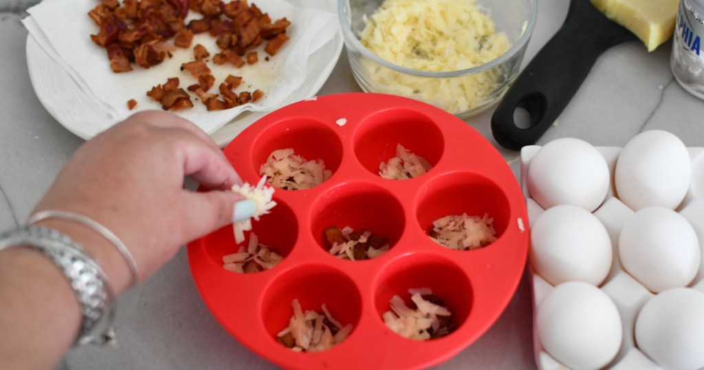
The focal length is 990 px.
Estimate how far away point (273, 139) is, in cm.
64.0
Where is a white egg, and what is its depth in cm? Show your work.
Position in the image: (579, 325)
Opposite edges: (552, 289), (608, 363)
Size in pixels = √((608 - 552)² + (363 - 289)²) = 93 px
Real size ≈ 5.0 cm
Depth = focal length · real size / size in pixels = 990 · 5.0 / 93 = 53.2 cm
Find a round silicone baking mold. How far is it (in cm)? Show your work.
Position in the image: (379, 214)
Opposite edges: (196, 282), (520, 189)
Size in pixels = √((520 - 196)² + (282 - 189)²) = 337 px
Real size ≈ 20.2 cm
Depth = focal length · real size / size in pixels = 990 · 20.2 / 337 = 59.3 cm
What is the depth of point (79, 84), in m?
0.725
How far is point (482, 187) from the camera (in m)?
0.609
